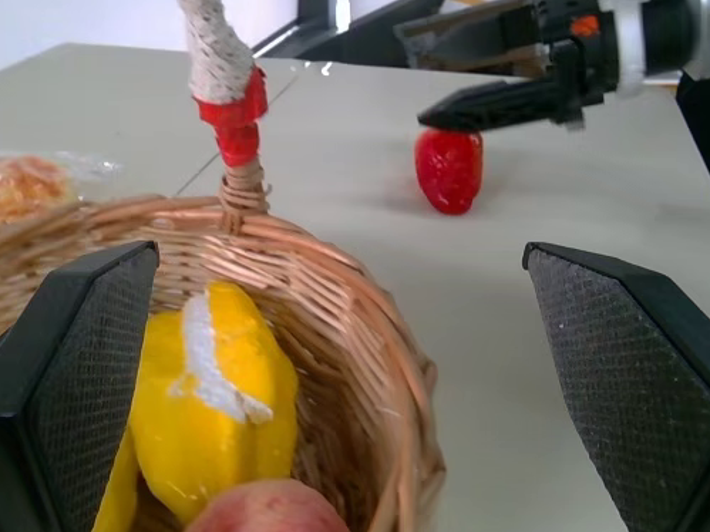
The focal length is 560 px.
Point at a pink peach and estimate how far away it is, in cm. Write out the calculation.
Position in the image: (269, 527)
Edge pixels: (195, 519), (342, 519)
Size in pixels = 342 - 195 = 147 px
Physical size ≈ 4.2 cm
Distance from the camera = focal length × physical size / size in pixels = 560 × 4.2 / 147 = 16.0 cm
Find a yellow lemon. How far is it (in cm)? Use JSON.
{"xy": [218, 406], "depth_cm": 19.6}
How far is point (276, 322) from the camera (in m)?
0.243
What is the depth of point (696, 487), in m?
0.061
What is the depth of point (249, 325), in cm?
21.4
